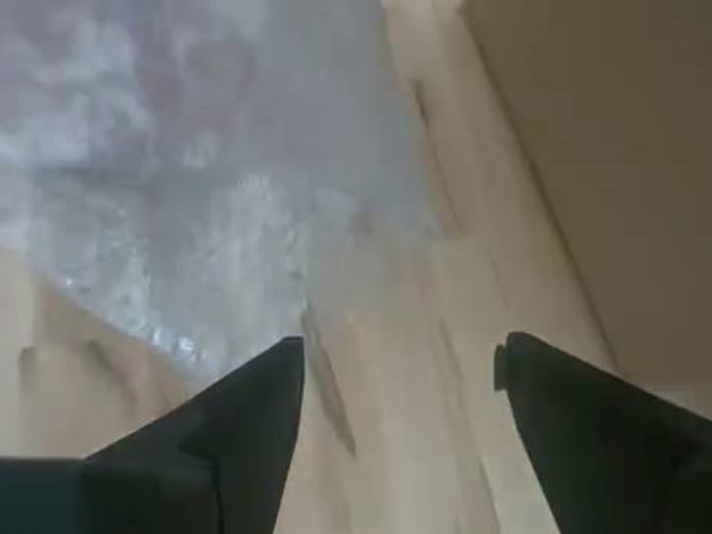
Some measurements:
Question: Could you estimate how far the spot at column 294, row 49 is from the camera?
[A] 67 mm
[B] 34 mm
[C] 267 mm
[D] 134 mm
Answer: [C] 267 mm

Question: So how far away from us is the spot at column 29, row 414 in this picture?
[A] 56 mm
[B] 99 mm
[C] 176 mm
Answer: [C] 176 mm

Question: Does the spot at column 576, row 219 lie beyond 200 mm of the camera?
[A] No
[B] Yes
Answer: [B] Yes

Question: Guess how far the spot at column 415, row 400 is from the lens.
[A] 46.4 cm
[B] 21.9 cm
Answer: [B] 21.9 cm

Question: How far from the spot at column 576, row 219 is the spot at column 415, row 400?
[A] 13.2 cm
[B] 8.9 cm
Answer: [A] 13.2 cm

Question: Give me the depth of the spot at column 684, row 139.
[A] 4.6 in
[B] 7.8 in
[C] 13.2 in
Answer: [B] 7.8 in

